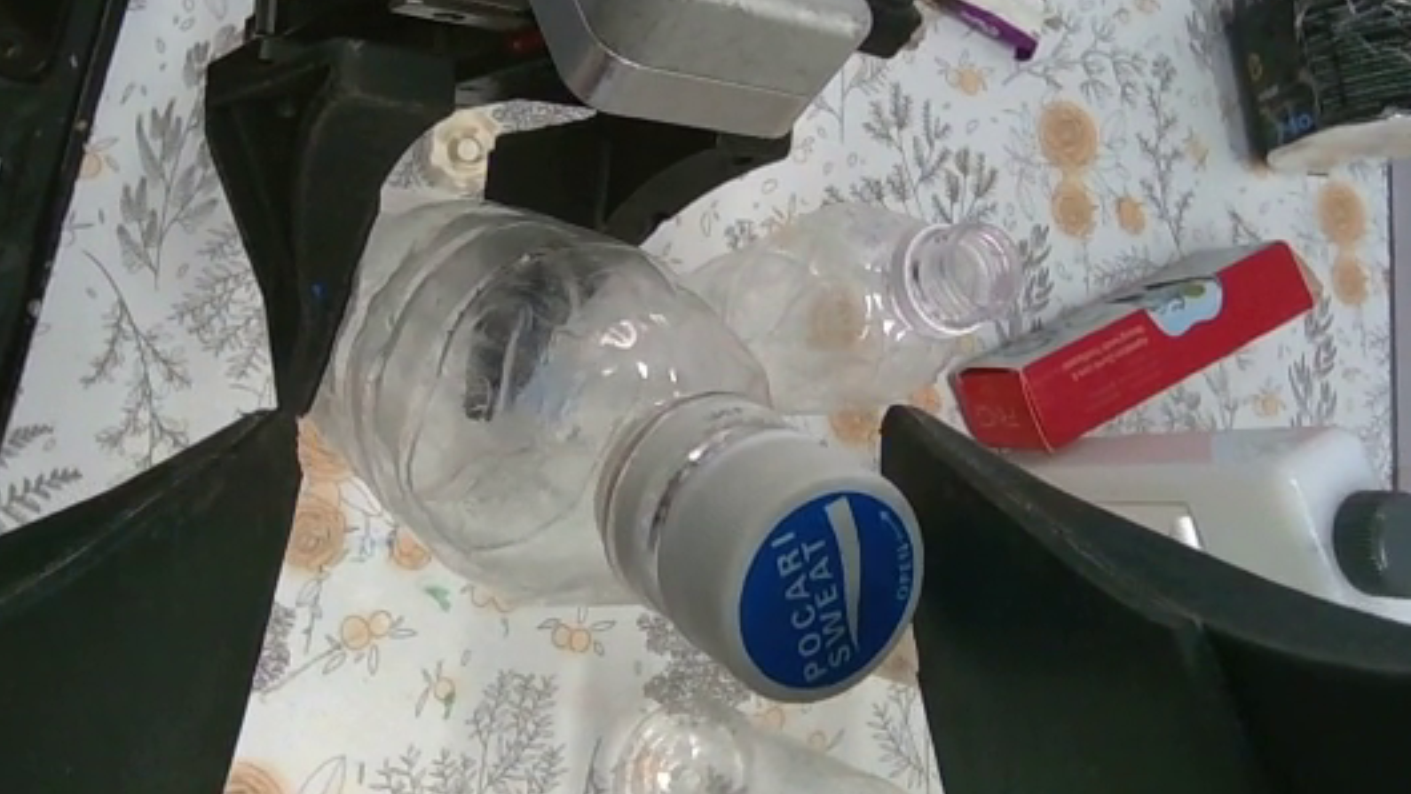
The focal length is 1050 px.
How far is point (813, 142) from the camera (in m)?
0.508
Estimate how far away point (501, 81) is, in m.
0.219
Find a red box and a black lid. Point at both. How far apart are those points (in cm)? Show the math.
Red box: pixel (1063, 379), depth ~ 47.3 cm
Black lid: pixel (1388, 547), depth ~ 34.2 cm
Offset in the image plane ~ 6.7 cm
Depth offset = 47.3 - 34.2 = 13.1 cm
Straight-line distance = sqrt(offset in the image plane**2 + depth offset**2) = sqrt(6.7**2 + 13.1**2) = 14.7 cm
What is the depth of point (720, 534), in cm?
12.2
